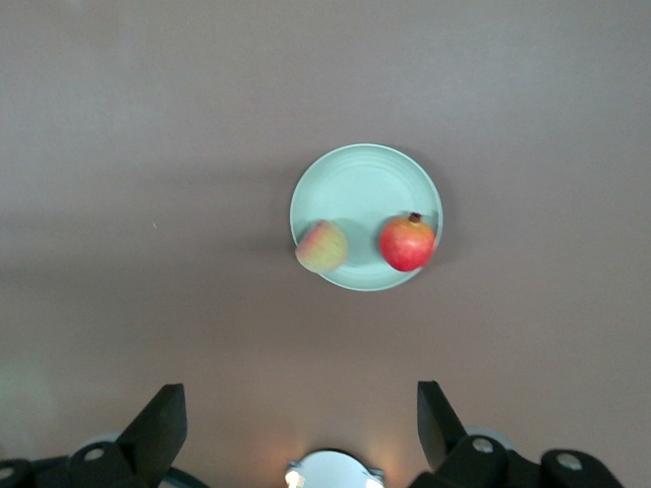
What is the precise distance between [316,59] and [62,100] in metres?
0.423

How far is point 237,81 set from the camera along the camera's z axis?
582 millimetres

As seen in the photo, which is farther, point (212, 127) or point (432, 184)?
point (212, 127)

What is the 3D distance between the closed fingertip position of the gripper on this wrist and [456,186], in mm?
483

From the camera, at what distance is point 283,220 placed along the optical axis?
2.084 ft

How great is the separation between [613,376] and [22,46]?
1.076 metres

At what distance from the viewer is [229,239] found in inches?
25.95

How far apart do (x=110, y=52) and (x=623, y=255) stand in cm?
82.6

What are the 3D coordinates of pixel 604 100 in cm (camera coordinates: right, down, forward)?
(36.7, -19.3, 51.6)

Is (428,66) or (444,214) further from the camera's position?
(444,214)

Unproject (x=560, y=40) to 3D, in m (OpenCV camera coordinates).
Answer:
(0.302, -0.266, 0.505)

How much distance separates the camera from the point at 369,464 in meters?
0.752

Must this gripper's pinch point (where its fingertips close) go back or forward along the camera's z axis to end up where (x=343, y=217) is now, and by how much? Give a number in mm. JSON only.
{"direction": "forward", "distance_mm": 451}

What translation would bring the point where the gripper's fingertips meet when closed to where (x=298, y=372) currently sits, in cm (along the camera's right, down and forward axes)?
(-4.2, 17.1, 55.1)

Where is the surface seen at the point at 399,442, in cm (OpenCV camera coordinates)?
(13.3, 36.7, 72.7)

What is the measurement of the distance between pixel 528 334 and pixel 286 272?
0.405 metres

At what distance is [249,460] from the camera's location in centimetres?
79.5

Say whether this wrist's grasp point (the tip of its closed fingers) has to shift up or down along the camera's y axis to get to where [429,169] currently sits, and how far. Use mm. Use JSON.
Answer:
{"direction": "up", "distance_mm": 172}

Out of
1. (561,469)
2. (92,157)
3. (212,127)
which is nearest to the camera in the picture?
(561,469)

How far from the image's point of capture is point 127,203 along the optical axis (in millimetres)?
668

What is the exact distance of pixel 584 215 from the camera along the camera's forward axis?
56.1cm

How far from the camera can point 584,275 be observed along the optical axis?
586 mm

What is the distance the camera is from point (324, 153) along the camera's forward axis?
1.950ft

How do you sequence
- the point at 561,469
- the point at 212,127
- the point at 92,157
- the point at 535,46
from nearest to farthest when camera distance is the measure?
the point at 561,469
the point at 535,46
the point at 212,127
the point at 92,157

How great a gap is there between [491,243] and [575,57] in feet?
0.878

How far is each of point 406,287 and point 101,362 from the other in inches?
24.36

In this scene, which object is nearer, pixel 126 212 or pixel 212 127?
pixel 212 127
